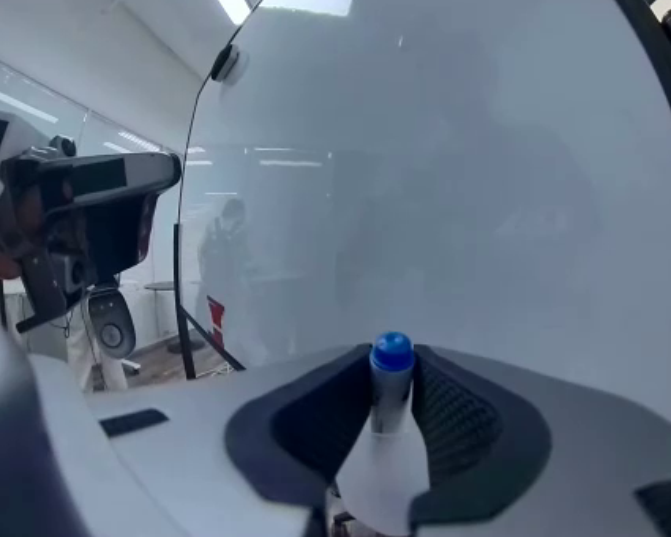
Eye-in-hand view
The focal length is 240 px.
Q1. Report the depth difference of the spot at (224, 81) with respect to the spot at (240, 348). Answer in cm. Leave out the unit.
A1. 12.6

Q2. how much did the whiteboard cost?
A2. Can't tell its price from the photo.

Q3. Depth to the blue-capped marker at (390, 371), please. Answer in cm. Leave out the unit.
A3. 9.6

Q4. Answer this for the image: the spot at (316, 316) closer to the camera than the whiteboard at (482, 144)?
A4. no

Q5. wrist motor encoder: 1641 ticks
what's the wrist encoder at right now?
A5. 1641 ticks

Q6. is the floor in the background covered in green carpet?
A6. No, it's brownish and looks like wood.

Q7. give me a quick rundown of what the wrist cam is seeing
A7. The gripper is holding an upright object between its dark jaws, in front of a big, glossy white surface with faint reflections. Off to the left there's some black equipment and part of a room with ceiling lights.

